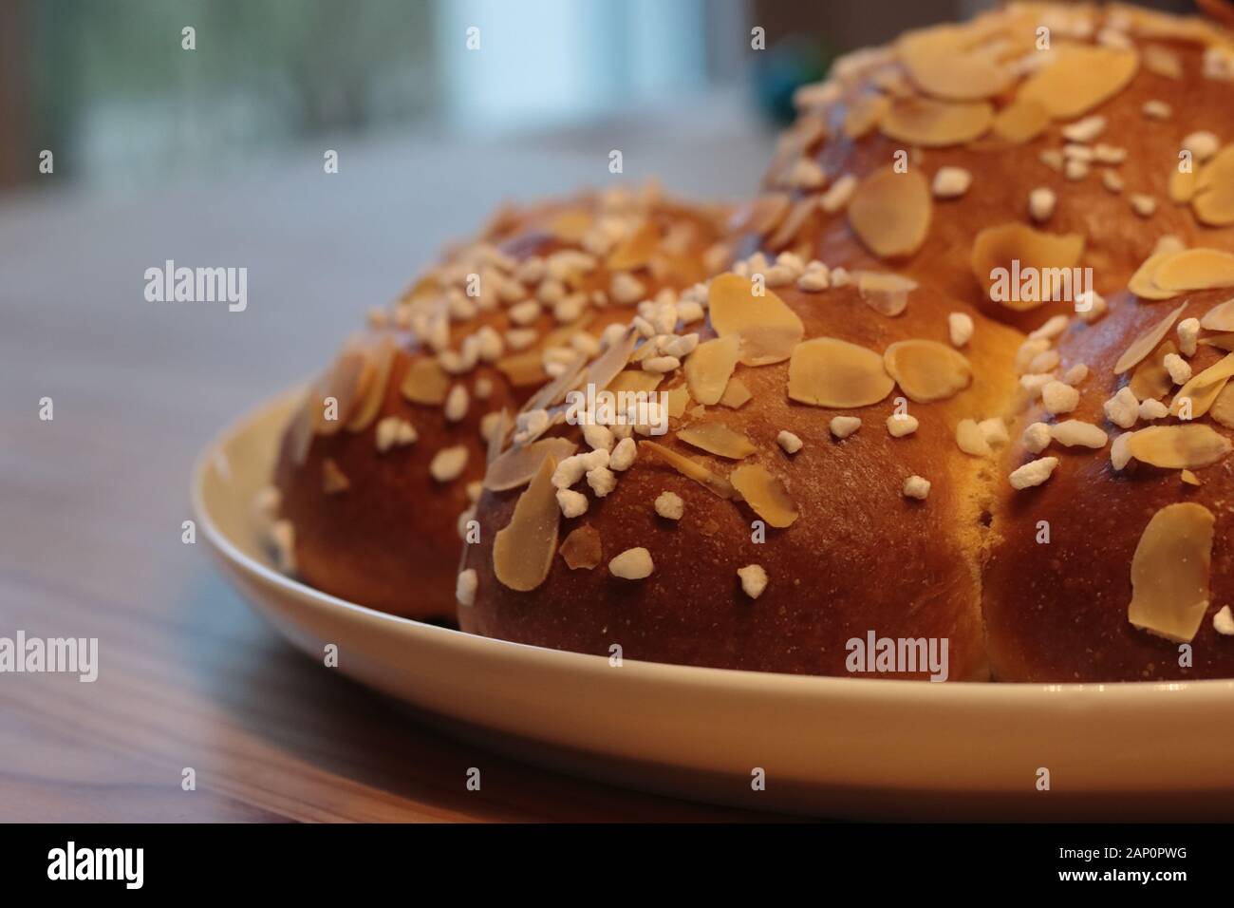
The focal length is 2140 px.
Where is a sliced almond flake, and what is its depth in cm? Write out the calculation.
Location: (1172, 572)
Opposite edges: (1161, 635), (1185, 501)
Span in the image = √((1185 - 1161)² + (635 - 501)²) = 136 px
True span ≈ 1.7 cm
Depth = focal length · true span / span in the image = 2140 · 1.7 / 136 = 26.8 cm
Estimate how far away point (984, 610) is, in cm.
28.8
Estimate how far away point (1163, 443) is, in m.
0.274
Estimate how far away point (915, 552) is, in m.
0.283
